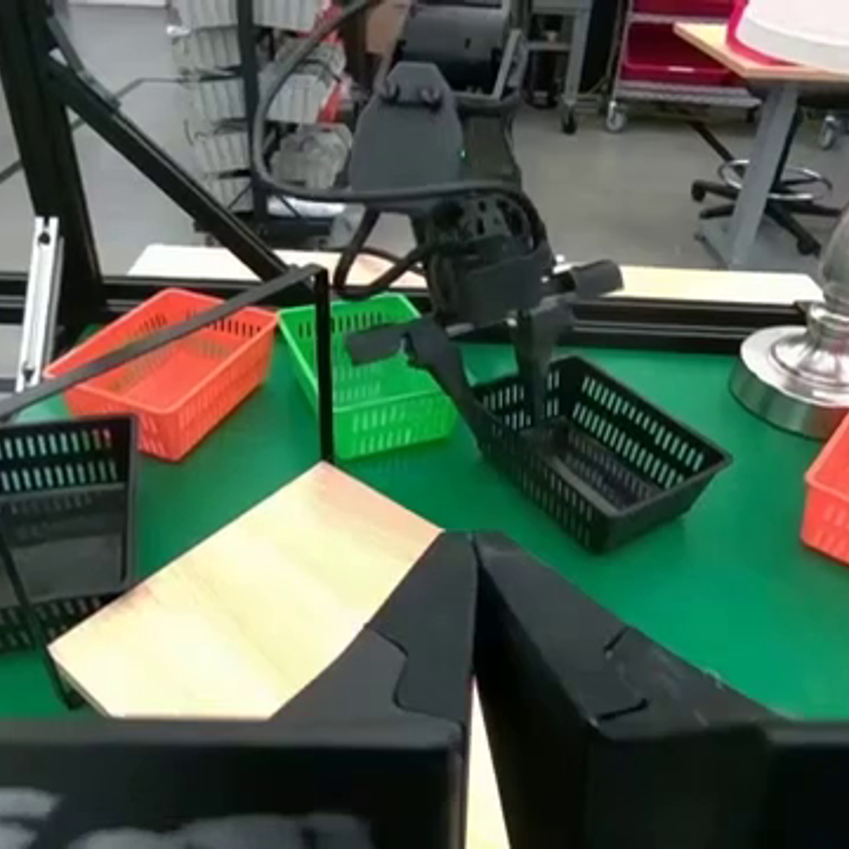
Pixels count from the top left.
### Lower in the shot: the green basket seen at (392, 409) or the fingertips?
the fingertips

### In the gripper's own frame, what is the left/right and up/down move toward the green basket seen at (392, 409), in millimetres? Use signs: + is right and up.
-10, -115

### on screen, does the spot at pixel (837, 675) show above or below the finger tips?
below

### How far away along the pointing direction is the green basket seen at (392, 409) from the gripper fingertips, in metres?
0.404

